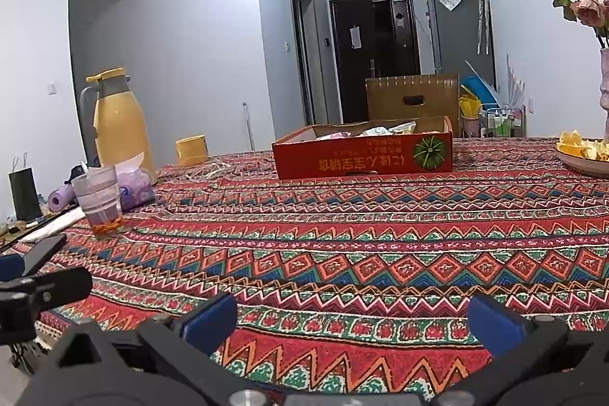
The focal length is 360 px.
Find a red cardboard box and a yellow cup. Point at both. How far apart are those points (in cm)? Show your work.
Red cardboard box: pixel (425, 150), depth ≈ 59.8 cm
Yellow cup: pixel (191, 150), depth ≈ 96.9 cm
Gap in the image plane ≈ 61.1 cm
Depth gap = 96.9 - 59.8 = 37.1 cm
Distance = √(gap in the image plane² + depth gap²) = √(61.1² + 37.1²) = 71.5 cm
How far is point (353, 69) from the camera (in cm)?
468.1
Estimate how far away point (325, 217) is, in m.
0.470
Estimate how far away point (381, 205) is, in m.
0.485
